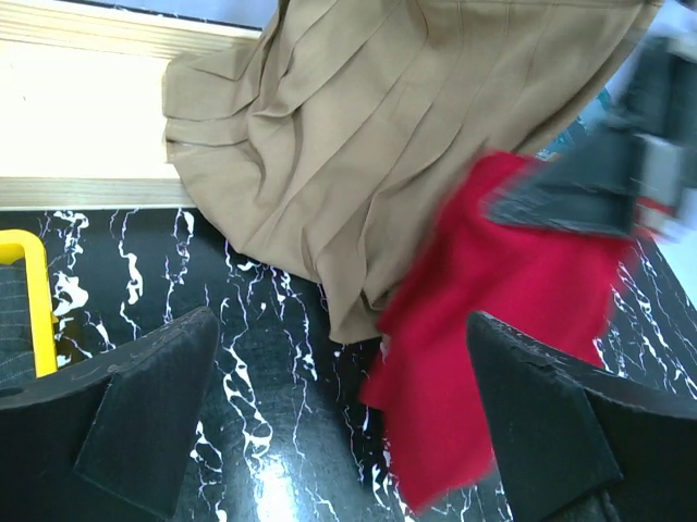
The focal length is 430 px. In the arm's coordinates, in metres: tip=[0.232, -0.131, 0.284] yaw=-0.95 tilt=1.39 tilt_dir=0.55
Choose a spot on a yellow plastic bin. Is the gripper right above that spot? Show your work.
Yellow plastic bin: pixel (17, 244)
Spot straight below the gripper: (243, 429)
Gap right in the picture ≈ -0.195 m
Gap up in the picture ≈ 0.116 m
Picture right, in the arm's axes = (cos(yaw), sin(yaw)) = (cos(-0.95), sin(-0.95)) = (0.582, -0.813)
Picture up, in the arm's axes = (-sin(yaw), cos(yaw)) = (0.813, 0.582)
Move = gap right · picture right + gap up · picture up = -0.195 · (0.582, -0.813) + 0.116 · (0.813, 0.582) = (-0.019, 0.226) m
Goal = tip + move = (0.232, -0.131) + (-0.019, 0.226) = (0.213, 0.095) m
Length of the move = √((-0.019)² + 0.226²) = 0.227 m
Lined up (within 0.02 m)? 0.227 ≥ 0.02, so no
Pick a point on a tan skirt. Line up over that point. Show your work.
Tan skirt: pixel (320, 138)
Spot straight below the gripper: (243, 429)
Gap right in the picture ≈ 0.031 m
Gap up in the picture ≈ 0.268 m
Picture right, in the arm's axes = (cos(yaw), sin(yaw)) = (cos(-0.95), sin(-0.95)) = (0.582, -0.813)
Picture up, in the arm's axes = (-sin(yaw), cos(yaw)) = (0.813, 0.582)
Move = gap right · picture right + gap up · picture up = 0.031 · (0.582, -0.813) + 0.268 · (0.813, 0.582) = (0.236, 0.131) m
Goal = tip + move = (0.232, -0.131) + (0.236, 0.131) = (0.468, 0.000) m
Length of the move = √(0.236² + 0.131²) = 0.270 m
Lined up before the move (within 0.02 m)? 0.270 ≥ 0.02, so no
